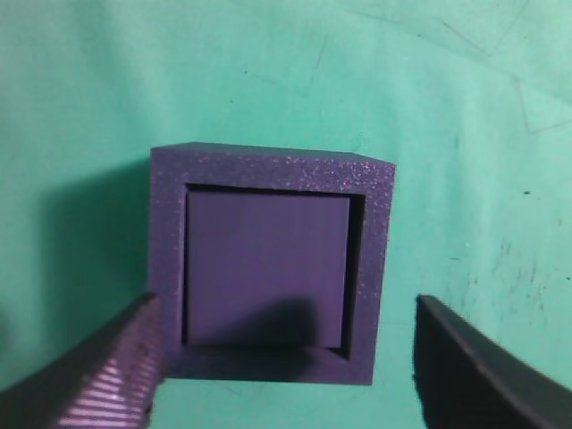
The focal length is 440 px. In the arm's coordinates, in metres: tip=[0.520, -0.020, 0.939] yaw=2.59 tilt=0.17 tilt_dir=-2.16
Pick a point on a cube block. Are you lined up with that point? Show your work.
Cube block: pixel (264, 268)
Spot straight below the gripper: (281, 246)
Offset right in the picture ~ -0.006 m
Offset up in the picture ~ -0.008 m
Picture right, in the arm's axes = (cos(yaw), sin(yaw)) = (cos(2.59), sin(2.59)) = (-0.852, 0.524)
Picture up, in the arm's axes = (-sin(yaw), cos(yaw)) = (-0.524, -0.852)
Move = offset right * picture right + offset up * picture up = -0.006 * (-0.852, 0.524) + (-0.008) * (-0.524, -0.852) = (0.009, 0.004) m
Goal = tip + move = (0.520, -0.020) + (0.009, 0.004) = (0.529, -0.016) m
Length of the move = sqrt(0.009**2 + 0.004**2) = 0.010 m
Lined up (within 0.02 m)? 0.010 < 0.02, so yes
